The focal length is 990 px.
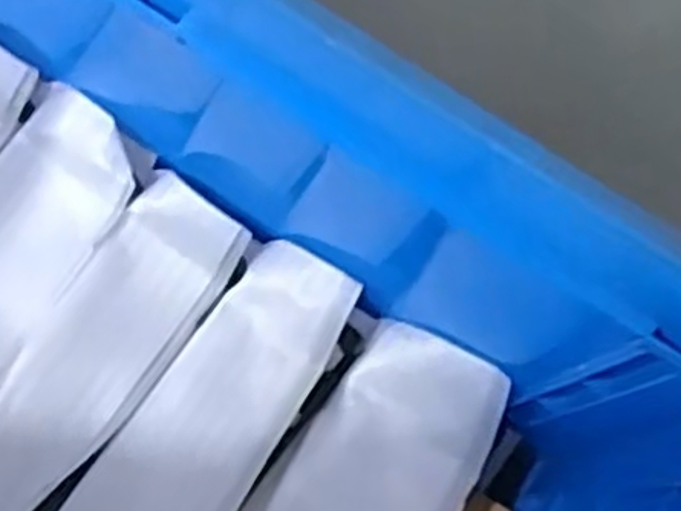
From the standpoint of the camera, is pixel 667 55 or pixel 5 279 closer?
pixel 5 279

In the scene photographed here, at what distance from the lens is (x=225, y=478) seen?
0.58 meters

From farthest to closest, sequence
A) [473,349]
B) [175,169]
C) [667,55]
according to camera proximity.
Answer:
1. [667,55]
2. [175,169]
3. [473,349]

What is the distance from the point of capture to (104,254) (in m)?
0.60

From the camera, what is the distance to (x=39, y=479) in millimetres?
573

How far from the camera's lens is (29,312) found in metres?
0.59

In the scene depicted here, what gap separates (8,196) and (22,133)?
42mm

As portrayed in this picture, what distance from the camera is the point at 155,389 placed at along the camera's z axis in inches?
23.19

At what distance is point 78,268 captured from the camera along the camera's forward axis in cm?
59.6

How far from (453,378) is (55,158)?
0.28 metres

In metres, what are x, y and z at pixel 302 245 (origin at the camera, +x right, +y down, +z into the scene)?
(-0.024, -0.006, 0.602)

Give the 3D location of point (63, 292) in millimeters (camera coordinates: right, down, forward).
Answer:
(-169, 23, 592)

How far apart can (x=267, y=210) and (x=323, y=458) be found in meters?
0.15

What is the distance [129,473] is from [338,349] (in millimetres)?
146

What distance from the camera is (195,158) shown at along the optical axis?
2.023ft

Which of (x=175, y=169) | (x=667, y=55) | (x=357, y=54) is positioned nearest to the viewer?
(x=357, y=54)

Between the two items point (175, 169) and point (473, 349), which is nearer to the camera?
point (473, 349)

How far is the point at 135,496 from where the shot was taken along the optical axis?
22.65 inches

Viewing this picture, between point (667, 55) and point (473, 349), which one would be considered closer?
point (473, 349)

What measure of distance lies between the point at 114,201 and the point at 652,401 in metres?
0.33

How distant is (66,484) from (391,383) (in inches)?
7.93

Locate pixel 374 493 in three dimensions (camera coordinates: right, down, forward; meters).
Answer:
(0.019, 0.138, 0.578)

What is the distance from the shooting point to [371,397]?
0.59 m
